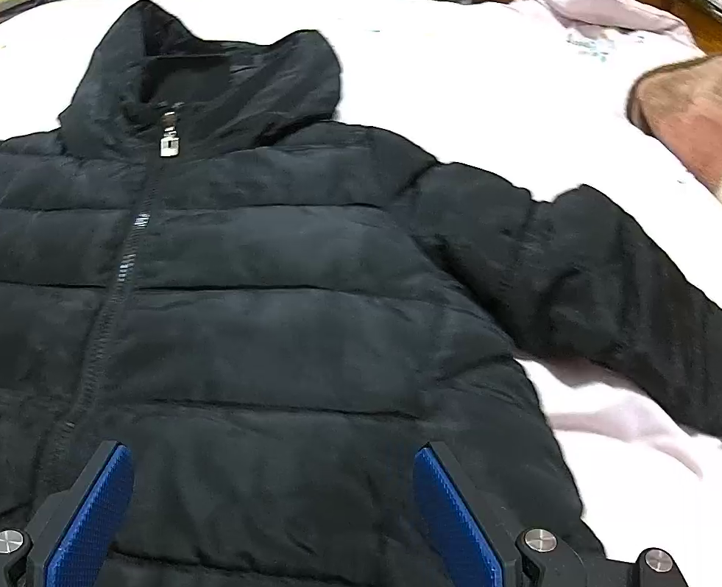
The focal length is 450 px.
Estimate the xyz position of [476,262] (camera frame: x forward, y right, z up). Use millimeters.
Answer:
(275, 72, 20)

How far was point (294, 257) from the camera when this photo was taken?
25.7cm

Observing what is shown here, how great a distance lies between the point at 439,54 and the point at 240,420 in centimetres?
67.5

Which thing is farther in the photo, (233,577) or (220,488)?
(220,488)

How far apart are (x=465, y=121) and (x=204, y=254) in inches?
14.06

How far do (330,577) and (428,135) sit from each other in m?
0.406

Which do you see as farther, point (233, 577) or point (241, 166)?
point (241, 166)

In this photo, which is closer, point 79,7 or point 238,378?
point 238,378

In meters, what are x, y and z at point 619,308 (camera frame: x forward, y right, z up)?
(0.255, 0.166, -0.006)

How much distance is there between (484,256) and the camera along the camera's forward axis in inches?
10.89

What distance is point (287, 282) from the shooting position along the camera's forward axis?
0.801 feet

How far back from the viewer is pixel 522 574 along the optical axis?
2.75 inches

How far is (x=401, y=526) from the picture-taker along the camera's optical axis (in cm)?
16.4

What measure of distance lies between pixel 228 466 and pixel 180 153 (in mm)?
260

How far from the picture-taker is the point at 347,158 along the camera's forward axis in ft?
1.091

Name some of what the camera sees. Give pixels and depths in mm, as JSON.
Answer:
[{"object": "bed", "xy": [456, 29], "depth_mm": 815}]

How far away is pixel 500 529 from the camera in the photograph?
0.079 meters

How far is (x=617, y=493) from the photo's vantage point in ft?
0.703
